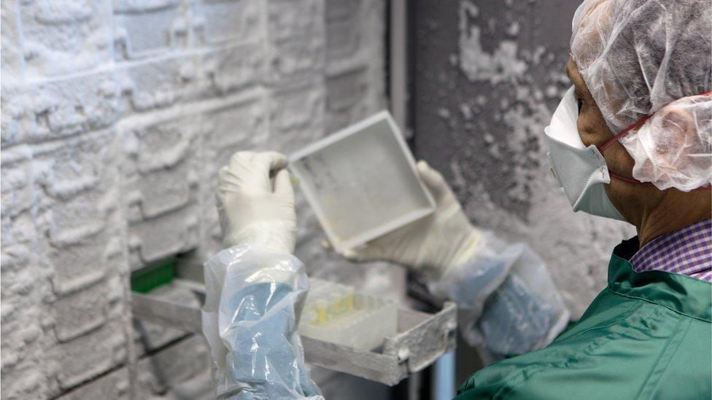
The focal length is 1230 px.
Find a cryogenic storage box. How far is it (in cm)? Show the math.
Location: (361, 182)
Edge pixels: (292, 154), (431, 211)
Size in pixels = √((431 − 292)² + (211 − 154)²) = 150 px
Actual size ≈ 18.8 cm
Distance = focal length × actual size / size in pixels = 1230 × 18.8 / 150 = 154.2 cm
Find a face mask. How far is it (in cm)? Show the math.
Location: (578, 162)
Edge pixels: (557, 107), (598, 215)
Size in pixels = √((598 − 557)² + (215 − 107)²) = 116 px
Actual size ≈ 11.5 cm
Distance = focal length × actual size / size in pixels = 1230 × 11.5 / 116 = 121.9 cm
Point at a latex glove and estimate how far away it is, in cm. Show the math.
Location: (427, 234)
Edge pixels: (349, 259), (463, 213)
Size in pixels = √((463 − 349)² + (259 − 213)²) = 123 px
Actual size ≈ 16.0 cm
Distance = focal length × actual size / size in pixels = 1230 × 16.0 / 123 = 160.0 cm
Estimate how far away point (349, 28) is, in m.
1.708
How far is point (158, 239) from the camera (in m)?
1.458
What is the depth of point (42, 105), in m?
1.286
